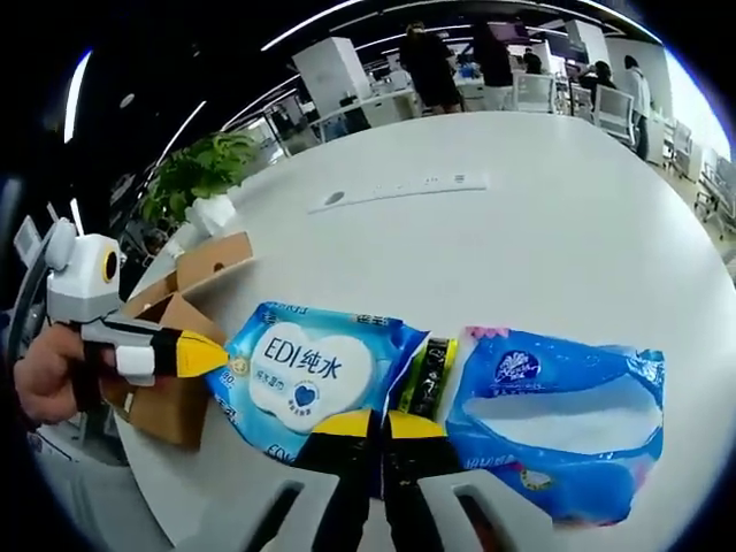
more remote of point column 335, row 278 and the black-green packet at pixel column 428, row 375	Point column 335, row 278
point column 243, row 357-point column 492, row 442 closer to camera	Point column 492, row 442
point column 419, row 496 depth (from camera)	5.0 centimeters
